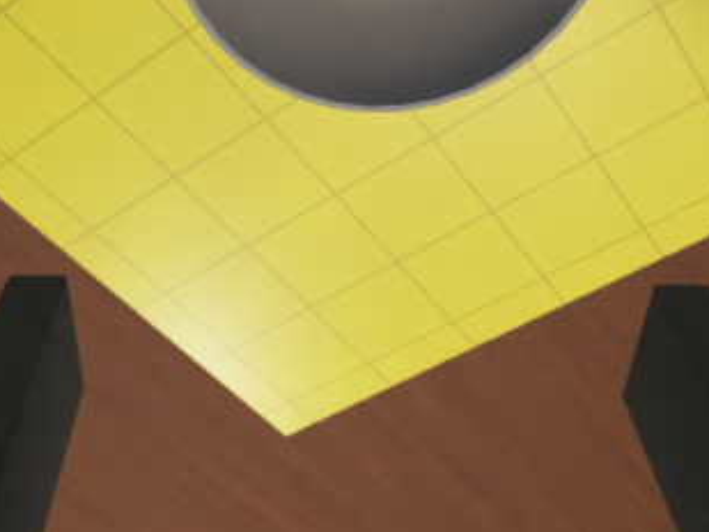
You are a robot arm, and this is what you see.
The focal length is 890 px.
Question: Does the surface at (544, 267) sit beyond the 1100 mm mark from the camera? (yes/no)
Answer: No.

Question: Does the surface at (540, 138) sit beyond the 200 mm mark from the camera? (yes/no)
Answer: Yes.

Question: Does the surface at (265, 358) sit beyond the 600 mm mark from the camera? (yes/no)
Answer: No.

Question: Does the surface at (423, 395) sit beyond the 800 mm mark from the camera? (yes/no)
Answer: Yes.

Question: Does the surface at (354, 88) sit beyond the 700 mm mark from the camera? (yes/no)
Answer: No.

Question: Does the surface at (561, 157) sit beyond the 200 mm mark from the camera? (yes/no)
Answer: Yes.

